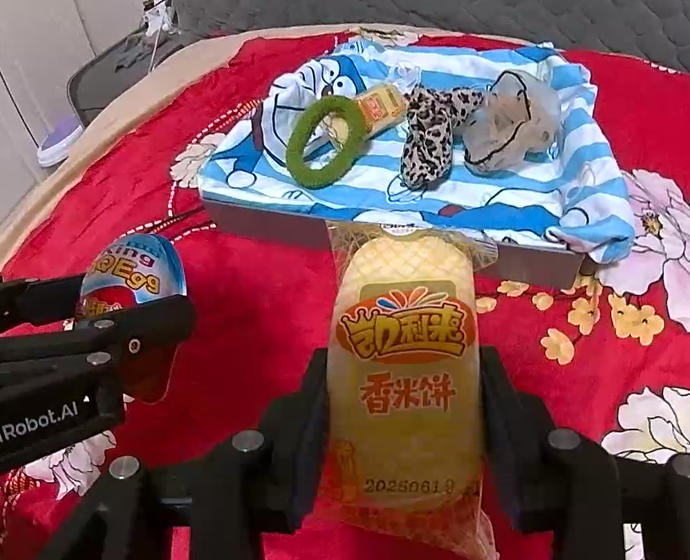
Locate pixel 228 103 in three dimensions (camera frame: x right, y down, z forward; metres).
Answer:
(-0.150, -0.214, 0.480)

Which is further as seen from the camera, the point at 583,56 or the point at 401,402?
the point at 583,56

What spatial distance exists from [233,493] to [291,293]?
0.24 metres

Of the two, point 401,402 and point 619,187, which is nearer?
point 401,402

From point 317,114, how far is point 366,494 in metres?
0.33

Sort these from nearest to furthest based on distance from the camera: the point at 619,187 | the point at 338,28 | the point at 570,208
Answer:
the point at 619,187
the point at 570,208
the point at 338,28

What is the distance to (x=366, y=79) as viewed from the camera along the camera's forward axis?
0.43 meters

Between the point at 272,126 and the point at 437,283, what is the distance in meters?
0.33

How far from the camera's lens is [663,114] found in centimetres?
32.5

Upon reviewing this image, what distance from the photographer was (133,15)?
111.4 centimetres

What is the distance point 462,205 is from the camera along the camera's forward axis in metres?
0.32

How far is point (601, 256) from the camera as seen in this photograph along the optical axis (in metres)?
0.22

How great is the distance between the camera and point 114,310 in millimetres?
145

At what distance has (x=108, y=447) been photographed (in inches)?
9.66

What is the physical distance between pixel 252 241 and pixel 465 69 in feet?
0.89

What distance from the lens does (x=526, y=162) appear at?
12.91 inches

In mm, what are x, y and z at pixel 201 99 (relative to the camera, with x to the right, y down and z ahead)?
(-200, -235, 512)
